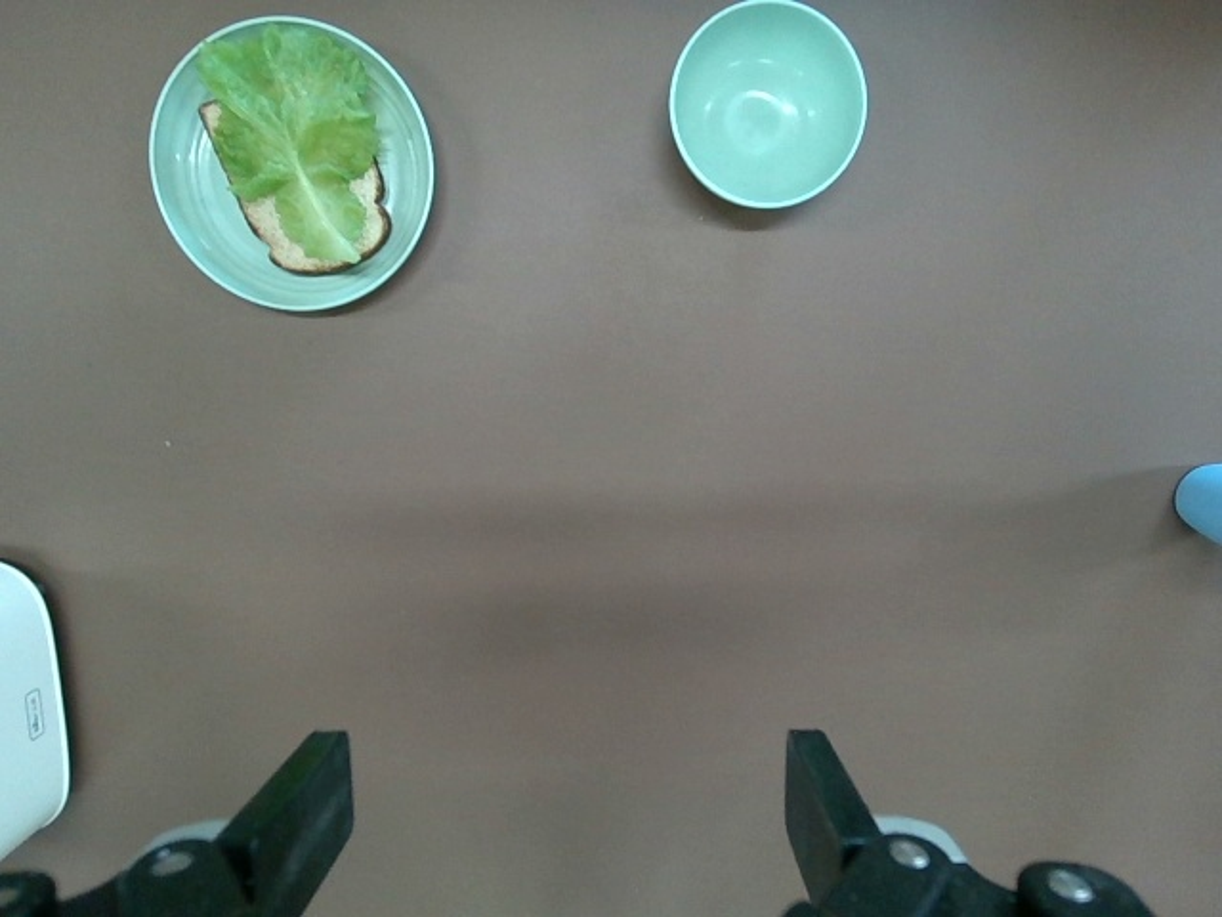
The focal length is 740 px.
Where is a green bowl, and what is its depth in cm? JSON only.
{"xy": [770, 81], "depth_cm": 52.8}
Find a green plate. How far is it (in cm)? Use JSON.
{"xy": [205, 220], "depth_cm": 53.7}
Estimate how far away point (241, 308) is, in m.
0.560
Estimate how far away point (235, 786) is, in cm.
62.3
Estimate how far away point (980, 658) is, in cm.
62.2
